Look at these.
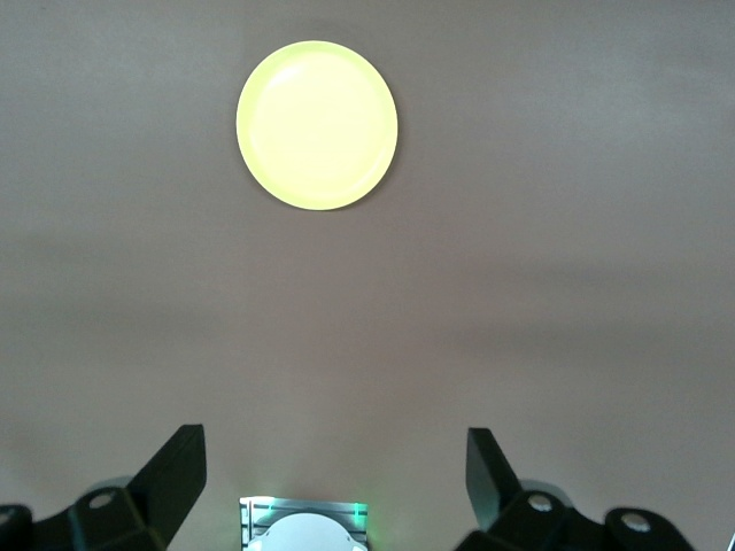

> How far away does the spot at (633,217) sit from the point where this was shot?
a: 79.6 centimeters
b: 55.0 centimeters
b
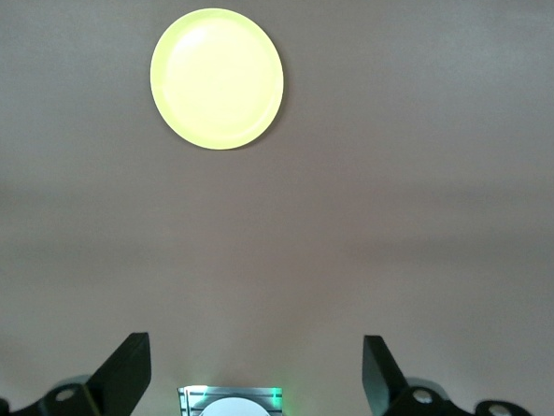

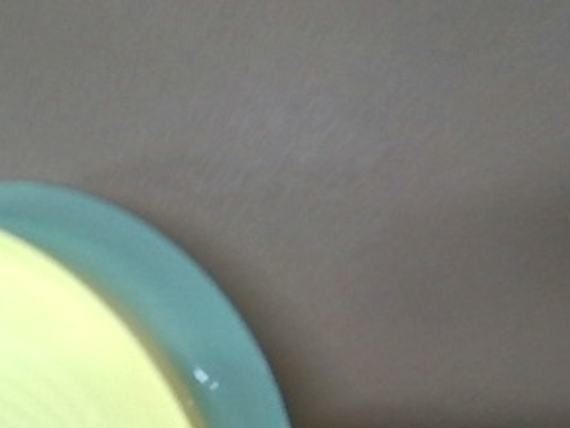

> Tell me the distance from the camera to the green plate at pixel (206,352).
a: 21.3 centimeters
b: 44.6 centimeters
a
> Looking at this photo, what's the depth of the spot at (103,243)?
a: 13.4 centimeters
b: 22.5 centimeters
b
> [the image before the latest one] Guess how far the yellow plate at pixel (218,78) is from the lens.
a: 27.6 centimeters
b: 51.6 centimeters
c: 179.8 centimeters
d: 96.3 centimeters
b
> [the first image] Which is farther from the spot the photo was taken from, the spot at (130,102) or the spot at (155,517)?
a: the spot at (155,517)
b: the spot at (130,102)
b
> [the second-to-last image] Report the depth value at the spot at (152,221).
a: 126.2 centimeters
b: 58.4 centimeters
b
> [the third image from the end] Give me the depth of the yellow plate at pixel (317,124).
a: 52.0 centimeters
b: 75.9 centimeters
a
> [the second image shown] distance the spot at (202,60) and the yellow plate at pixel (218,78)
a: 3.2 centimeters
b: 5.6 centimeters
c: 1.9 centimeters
a
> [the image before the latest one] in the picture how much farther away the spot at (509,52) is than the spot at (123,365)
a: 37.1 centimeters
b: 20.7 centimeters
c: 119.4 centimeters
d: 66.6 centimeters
a
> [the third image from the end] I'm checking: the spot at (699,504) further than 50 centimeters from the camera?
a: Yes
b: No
a
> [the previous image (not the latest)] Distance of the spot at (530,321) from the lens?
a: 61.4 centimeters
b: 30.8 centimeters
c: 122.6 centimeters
a
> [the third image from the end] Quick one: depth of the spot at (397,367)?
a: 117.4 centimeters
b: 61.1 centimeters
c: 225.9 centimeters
b
